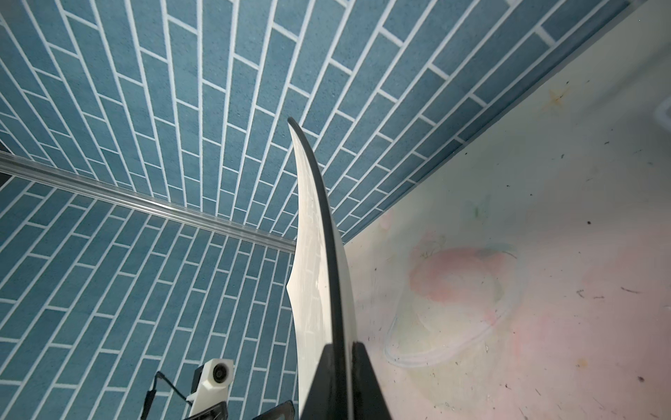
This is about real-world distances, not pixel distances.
Straight-line distance, the point at (246,305) to the point at (88,369): 0.33 m.
In terms of distance to the camera, between the point at (606,266) and the point at (400,53) the larger belongs to the point at (400,53).
From the viewpoint of this photo, the point at (246,305) is 0.69 m away.
With the point at (297,309) set to zero depth, the point at (459,231) sits at 0.16 m.
The distance between the camera and the point at (172,254) comes out to 0.65 m.
